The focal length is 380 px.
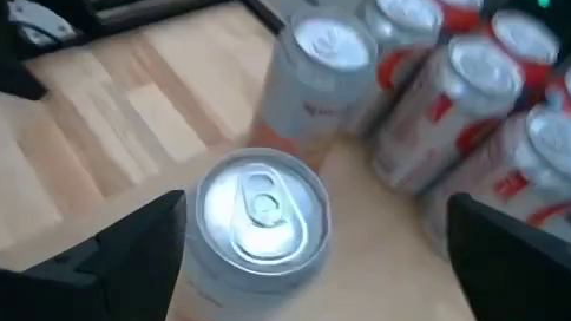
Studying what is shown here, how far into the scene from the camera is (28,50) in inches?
18.94

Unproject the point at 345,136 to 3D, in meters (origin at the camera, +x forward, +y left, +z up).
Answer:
(0.346, -0.054, 0.022)

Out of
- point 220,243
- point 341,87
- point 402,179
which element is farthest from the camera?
point 402,179

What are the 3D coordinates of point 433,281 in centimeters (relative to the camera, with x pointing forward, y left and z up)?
(28.7, -11.0, -8.9)

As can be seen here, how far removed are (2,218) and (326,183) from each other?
319mm

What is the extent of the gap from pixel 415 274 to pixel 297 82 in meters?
0.172

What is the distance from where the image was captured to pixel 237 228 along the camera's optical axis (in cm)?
14.7

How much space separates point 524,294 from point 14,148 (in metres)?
0.486

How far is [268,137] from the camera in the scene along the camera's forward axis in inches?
10.33

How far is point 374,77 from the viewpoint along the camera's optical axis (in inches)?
9.32

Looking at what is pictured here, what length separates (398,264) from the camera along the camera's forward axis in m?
0.289

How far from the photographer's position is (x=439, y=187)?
29.3 cm

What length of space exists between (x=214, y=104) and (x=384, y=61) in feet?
0.985

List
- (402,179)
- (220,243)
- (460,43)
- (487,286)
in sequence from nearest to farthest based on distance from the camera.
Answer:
(487,286), (220,243), (460,43), (402,179)

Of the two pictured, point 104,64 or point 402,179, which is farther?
point 104,64

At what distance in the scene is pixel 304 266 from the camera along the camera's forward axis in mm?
146

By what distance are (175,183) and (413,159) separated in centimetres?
17.7

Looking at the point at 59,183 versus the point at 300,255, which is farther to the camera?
the point at 59,183

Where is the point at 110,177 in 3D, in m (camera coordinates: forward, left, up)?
(0.425, 0.195, -0.019)

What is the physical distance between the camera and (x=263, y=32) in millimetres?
628

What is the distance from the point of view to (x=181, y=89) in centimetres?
51.9

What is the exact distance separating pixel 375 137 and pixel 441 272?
11.9cm
